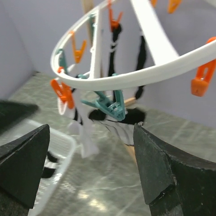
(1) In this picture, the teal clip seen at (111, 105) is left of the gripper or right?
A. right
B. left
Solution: A.
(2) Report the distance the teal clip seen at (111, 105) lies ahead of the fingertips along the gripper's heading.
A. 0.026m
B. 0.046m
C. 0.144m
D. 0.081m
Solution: D.
